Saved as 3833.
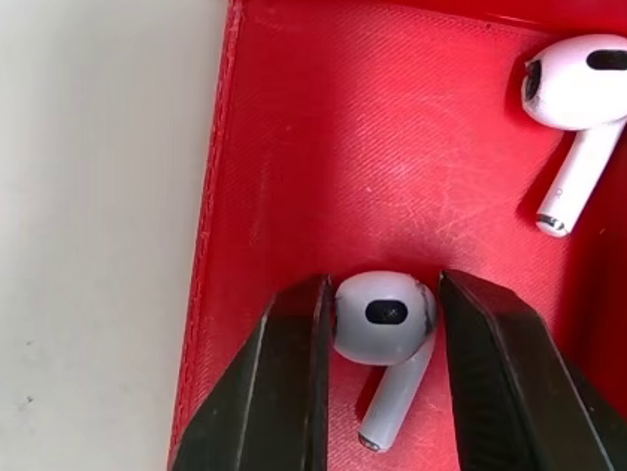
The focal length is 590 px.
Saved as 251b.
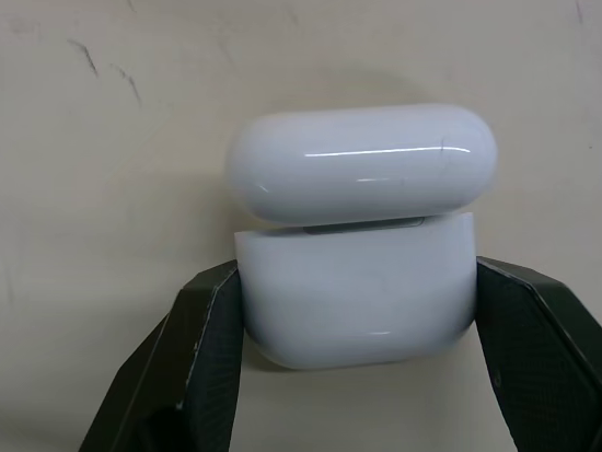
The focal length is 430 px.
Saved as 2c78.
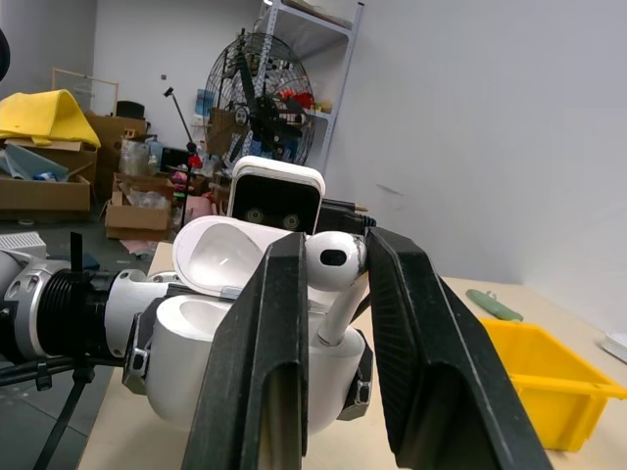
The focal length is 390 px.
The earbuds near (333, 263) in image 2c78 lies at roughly 9.5 cm from the camera.
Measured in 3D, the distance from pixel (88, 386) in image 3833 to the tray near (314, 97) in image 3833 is 6.6 cm.
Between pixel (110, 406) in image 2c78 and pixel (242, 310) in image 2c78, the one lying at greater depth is pixel (110, 406) in image 2c78.
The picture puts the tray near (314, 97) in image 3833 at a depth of 9.9 cm.
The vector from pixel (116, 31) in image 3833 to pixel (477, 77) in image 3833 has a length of 6.1 cm.
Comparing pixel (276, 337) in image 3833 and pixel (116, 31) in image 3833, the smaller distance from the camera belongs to pixel (276, 337) in image 3833.
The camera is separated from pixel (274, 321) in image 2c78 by 6.2 cm.
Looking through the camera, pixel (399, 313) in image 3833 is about 9.5 cm away.
